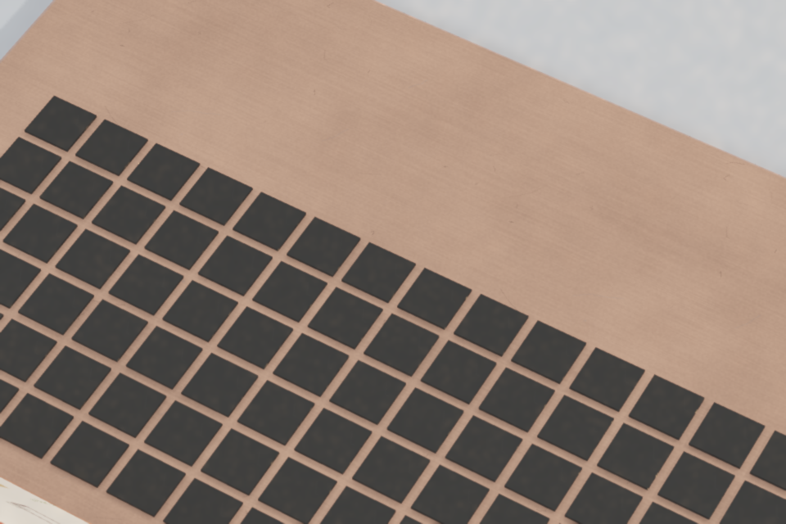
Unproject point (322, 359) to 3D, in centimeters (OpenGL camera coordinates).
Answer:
(-2.0, -2.8, -77.1)

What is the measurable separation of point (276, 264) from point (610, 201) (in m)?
0.102

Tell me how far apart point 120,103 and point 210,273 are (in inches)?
2.89

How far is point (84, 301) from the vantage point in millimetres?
784

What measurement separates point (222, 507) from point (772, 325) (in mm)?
169

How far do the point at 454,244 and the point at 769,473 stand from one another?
11.9cm

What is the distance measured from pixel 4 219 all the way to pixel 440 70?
0.143m

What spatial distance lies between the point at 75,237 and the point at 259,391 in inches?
3.14

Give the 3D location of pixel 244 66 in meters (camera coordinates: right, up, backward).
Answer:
(-0.047, 0.061, -0.838)

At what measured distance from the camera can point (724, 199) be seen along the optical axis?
2.638 feet

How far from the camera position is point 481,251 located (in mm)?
794

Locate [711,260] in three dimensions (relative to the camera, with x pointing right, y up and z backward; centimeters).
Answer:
(9.4, 0.0, -79.1)

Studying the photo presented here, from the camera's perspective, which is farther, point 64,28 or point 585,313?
point 64,28

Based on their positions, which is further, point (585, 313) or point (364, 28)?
point (364, 28)

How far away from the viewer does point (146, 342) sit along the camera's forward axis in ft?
2.542

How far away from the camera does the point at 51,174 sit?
0.814 m

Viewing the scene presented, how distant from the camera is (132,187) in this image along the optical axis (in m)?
0.810

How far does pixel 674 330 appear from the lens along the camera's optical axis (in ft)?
2.545

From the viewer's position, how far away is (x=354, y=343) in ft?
2.538

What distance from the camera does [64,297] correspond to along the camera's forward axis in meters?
0.785
